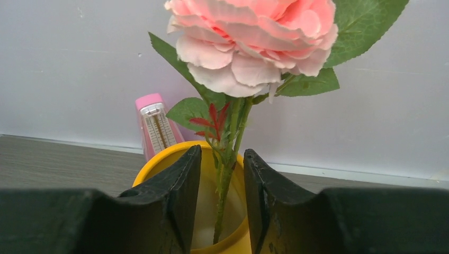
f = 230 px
**Sweeping the gripper from the image's right edge toward its left edge, which object does it meet first, the pale pink rose at (251, 39) or the pink metronome?
a: the pale pink rose
b: the pink metronome**
a

**Seen from the camera, does reaching the pink metronome from its right put the hand between the pale pink rose at (251, 39) and the pink metronome?
a: yes
b: no**
a

**Suppose you list the objects from nearest to farthest relative to the camera. Is the pale pink rose at (251, 39) listed later than the pink metronome?
a: no
b: yes**
a

**Suppose a cable pulls the pink metronome and the pale pink rose at (251, 39) toward the lens at the same speed. Does the pale pink rose at (251, 39) arrive first?
a: yes
b: no**
a

